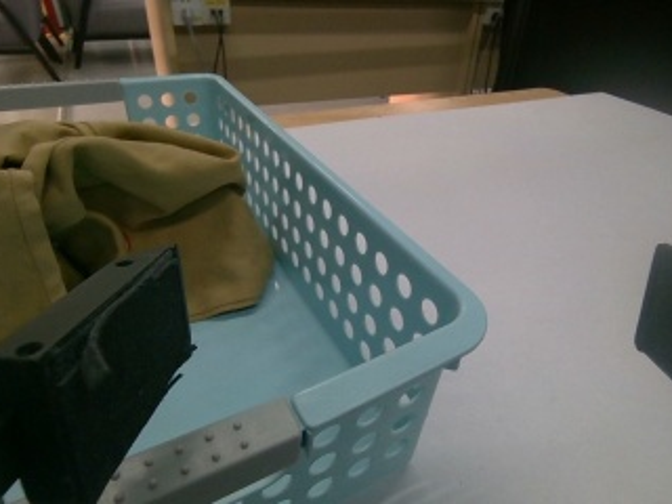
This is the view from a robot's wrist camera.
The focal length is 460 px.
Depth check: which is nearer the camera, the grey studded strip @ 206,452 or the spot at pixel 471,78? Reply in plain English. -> The grey studded strip @ 206,452 is nearer.
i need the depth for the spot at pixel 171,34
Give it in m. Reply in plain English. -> Approximately 1.45 meters.
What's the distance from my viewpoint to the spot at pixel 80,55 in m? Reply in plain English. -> 3.36 meters or so.
